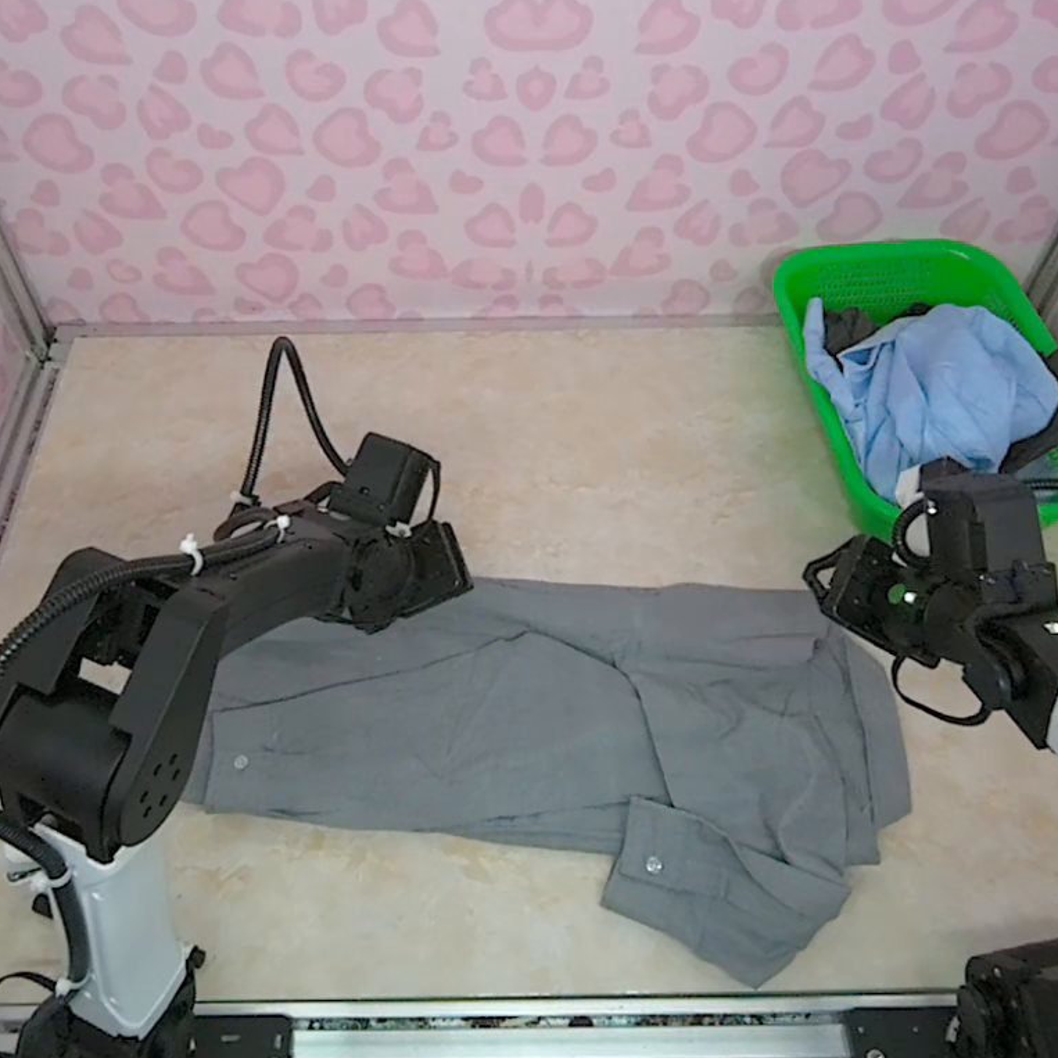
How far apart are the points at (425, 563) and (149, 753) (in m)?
0.415
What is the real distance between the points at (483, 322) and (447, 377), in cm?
11.4
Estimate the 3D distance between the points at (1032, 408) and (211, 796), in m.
0.836
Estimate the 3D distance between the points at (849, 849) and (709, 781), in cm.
11.8
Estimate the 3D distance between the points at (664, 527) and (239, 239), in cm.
56.6
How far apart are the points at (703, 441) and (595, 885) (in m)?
0.475
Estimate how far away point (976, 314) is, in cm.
104.8
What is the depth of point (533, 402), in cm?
115.7
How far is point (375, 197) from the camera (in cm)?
112.9
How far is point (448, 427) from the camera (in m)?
1.134
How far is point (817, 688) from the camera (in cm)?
91.9
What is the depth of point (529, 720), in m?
0.905
